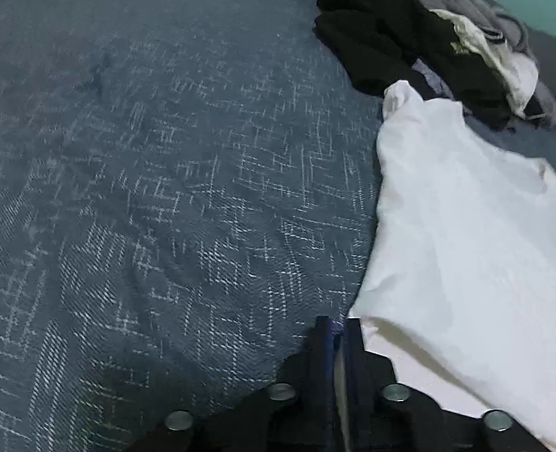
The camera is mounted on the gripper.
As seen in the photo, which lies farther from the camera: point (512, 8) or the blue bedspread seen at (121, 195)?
point (512, 8)
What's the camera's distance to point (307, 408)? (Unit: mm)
around 76 millimeters
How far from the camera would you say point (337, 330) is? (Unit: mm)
around 126 millimeters
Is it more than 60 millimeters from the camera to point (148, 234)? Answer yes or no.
yes
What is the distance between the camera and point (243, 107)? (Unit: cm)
around 21 centimeters
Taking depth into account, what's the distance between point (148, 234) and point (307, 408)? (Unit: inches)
around 4 inches
